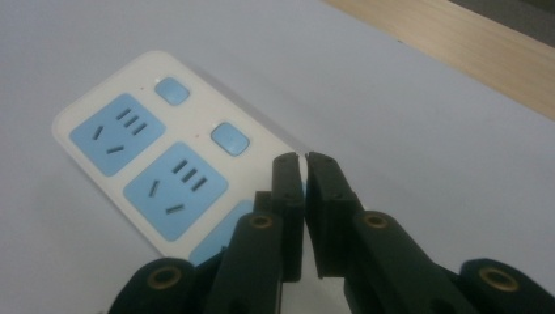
Q: Give me the depth of the strip.
A: 0.127 metres
Q: How far from the strip near (157, 162) is the blue switch button near (231, 138)?
A: 0.034 metres
Q: I need the width of the blue switch button.
A: 0.011 metres
